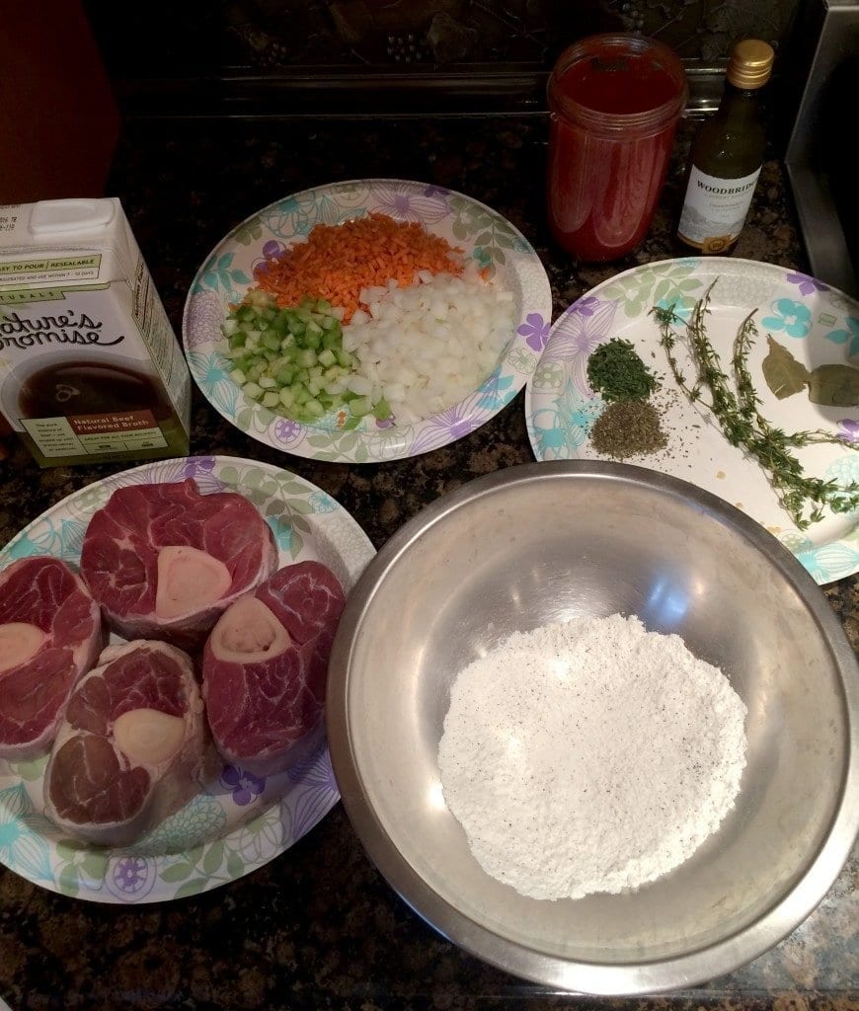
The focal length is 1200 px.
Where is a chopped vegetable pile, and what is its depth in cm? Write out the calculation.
Location: (367, 325)
Opposite edges: (227, 341), (512, 308)
Size in the image = √((512 - 227)² + (341 - 308)²) = 287 px
Physical size ≈ 20.3 cm
Distance from the camera = focal length · physical size / size in the image = 1200 · 20.3 / 287 = 84.9 cm
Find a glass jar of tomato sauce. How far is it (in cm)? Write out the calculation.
Location: (610, 140)
Opposite edges: (590, 260), (629, 36)
Size in the image = √((629 - 590)² + (260 - 36)²) = 227 px
Physical size ≈ 15.2 cm
Distance from the camera = focal length · physical size / size in the image = 1200 · 15.2 / 227 = 80.4 cm
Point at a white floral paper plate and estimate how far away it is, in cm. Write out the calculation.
Location: (340, 209)
Opposite edges: (185, 340), (549, 288)
Size in the image = √((549 - 185)² + (340 - 288)²) = 368 px
Physical size ≈ 26.7 cm
Distance from the camera = focal length · physical size / size in the image = 1200 · 26.7 / 368 = 87.1 cm
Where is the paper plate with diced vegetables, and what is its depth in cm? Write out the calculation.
Location: (367, 322)
Opposite edges: (185, 343), (549, 297)
Size in the image = √((549 - 185)² + (343 - 297)²) = 367 px
Physical size ≈ 26.0 cm
Distance from the camera = focal length · physical size / size in the image = 1200 · 26.0 / 367 = 85.0 cm
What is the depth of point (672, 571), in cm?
72.4
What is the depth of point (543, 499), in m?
0.706
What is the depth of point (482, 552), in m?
0.719
